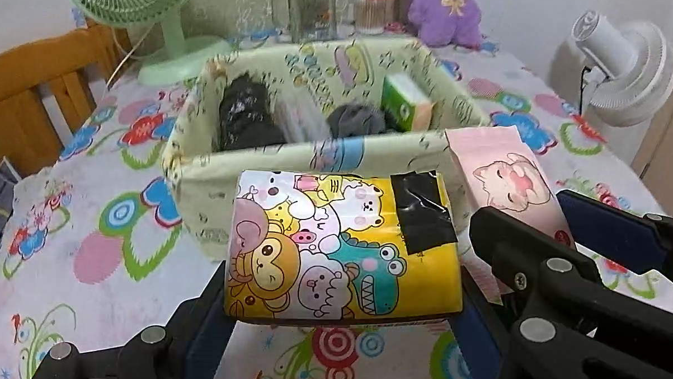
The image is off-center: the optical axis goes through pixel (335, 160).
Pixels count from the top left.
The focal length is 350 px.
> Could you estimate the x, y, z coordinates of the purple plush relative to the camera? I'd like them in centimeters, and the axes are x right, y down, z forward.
(17.0, -27.2, 50.3)
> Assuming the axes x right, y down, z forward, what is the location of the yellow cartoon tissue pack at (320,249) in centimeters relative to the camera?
(-0.6, 2.2, 10.4)
